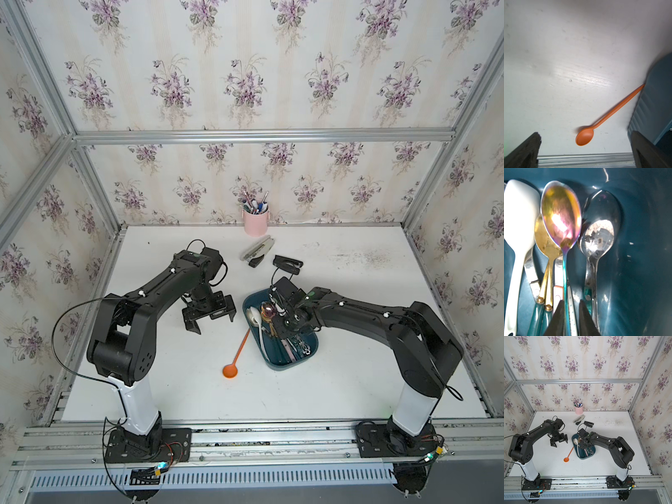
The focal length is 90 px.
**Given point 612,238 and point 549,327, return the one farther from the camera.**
Point 612,238

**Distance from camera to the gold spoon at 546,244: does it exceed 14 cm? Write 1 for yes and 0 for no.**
0

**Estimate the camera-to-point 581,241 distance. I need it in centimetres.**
9.0 cm

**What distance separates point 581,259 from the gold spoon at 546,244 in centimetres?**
4.3 cm

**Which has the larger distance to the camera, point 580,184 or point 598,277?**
Point 598,277

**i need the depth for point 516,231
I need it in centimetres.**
7.5 cm

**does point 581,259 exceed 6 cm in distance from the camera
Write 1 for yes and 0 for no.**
1

